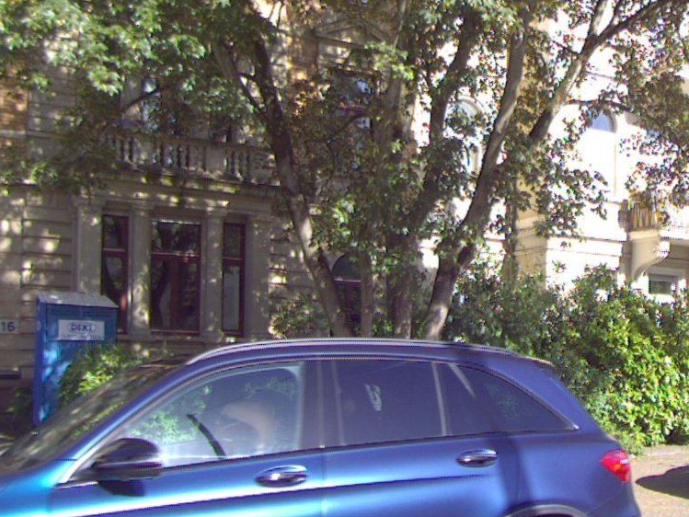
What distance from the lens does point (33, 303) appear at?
602 inches

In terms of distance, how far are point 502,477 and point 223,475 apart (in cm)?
133

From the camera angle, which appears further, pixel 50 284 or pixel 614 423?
pixel 50 284

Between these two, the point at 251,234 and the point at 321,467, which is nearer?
the point at 321,467

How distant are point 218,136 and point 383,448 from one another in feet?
49.3

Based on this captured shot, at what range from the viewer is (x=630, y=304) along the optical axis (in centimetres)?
1508

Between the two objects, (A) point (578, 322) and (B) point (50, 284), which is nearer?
(A) point (578, 322)

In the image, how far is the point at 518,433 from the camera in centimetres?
434

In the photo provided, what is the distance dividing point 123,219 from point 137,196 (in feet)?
1.67

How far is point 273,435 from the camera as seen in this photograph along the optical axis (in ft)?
17.7

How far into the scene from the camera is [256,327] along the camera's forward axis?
18.4 m

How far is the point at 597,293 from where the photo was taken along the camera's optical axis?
58.9 ft

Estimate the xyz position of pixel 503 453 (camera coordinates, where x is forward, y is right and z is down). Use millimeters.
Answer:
(4197, 757, 888)

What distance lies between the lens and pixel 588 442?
4.55 metres

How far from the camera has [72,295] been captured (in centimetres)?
1518

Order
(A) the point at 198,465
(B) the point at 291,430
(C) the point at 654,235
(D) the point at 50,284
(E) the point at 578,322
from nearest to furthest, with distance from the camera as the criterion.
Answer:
(A) the point at 198,465 < (B) the point at 291,430 < (E) the point at 578,322 < (D) the point at 50,284 < (C) the point at 654,235

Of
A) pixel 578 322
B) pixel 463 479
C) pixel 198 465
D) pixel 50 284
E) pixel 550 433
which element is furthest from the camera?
pixel 50 284

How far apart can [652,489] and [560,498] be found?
2.41ft

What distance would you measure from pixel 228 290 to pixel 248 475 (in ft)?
52.1

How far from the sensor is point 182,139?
60.1ft

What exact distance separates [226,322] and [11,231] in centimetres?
431

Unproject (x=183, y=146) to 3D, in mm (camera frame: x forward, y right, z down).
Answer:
(19508, -3296, -2193)

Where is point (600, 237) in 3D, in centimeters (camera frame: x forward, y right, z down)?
(2233, 641, -51)
